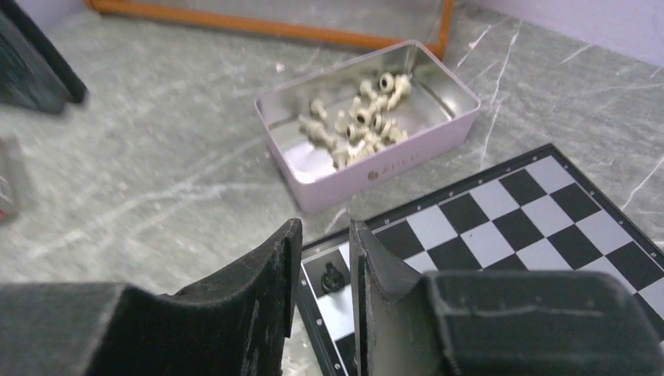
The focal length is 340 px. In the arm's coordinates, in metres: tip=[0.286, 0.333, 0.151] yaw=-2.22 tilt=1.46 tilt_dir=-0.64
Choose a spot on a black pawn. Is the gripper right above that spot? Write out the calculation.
Black pawn: at (333, 281)
Where the gripper would land: (335, 304)
Offset right in the image ≈ -0.002 m
Offset up in the image ≈ 0.017 m
Image right, in the arm's axes = (cos(yaw), sin(yaw)) = (cos(-2.22), sin(-2.22)) = (-0.605, -0.797)
Image up, in the arm's axes = (-sin(yaw), cos(yaw)) = (0.797, -0.605)
Move = offset right × image right + offset up × image up = -0.002 × (-0.605, -0.797) + 0.017 × (0.797, -0.605) = (0.015, -0.009) m
Target = tip + move = (0.286, 0.333) + (0.015, -0.009) = (0.301, 0.324) m
Length of the move = √(0.015² + (-0.009)²) = 0.017 m
Lined up (within 0.02 m)? 0.017 < 0.02, so yes
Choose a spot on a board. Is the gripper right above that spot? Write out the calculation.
Board: at (524, 217)
Where the gripper would land: (335, 304)
Offset right in the image ≈ 0.161 m
Offset up in the image ≈ 0.072 m
Image right, in the arm's axes = (cos(yaw), sin(yaw)) = (cos(-2.22), sin(-2.22)) = (-0.605, -0.797)
Image up, in the arm's axes = (-sin(yaw), cos(yaw)) = (0.797, -0.605)
Move = offset right × image right + offset up × image up = 0.161 × (-0.605, -0.797) + 0.072 × (0.797, -0.605) = (-0.040, -0.172) m
Target = tip + move = (0.286, 0.333) + (-0.040, -0.172) = (0.246, 0.161) m
Length of the move = √((-0.040)² + (-0.172)²) = 0.177 m
Lined up (within 0.02 m)? 0.177 ≥ 0.02, so no
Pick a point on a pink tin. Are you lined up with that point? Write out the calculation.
Pink tin: at (434, 113)
Where the gripper would land: (335, 304)
Offset right in the image ≈ 0.107 m
Offset up in the image ≈ 0.205 m
Image right, in the arm's axes = (cos(yaw), sin(yaw)) = (cos(-2.22), sin(-2.22)) = (-0.605, -0.797)
Image up, in the arm's axes = (-sin(yaw), cos(yaw)) = (0.797, -0.605)
Move = offset right × image right + offset up × image up = 0.107 × (-0.605, -0.797) + 0.205 × (0.797, -0.605) = (0.099, -0.209) m
Target = tip + move = (0.286, 0.333) + (0.099, -0.209) = (0.385, 0.124) m
Length of the move = √(0.099² + (-0.209)²) = 0.231 m
Lined up (within 0.02 m)? 0.231 ≥ 0.02, so no
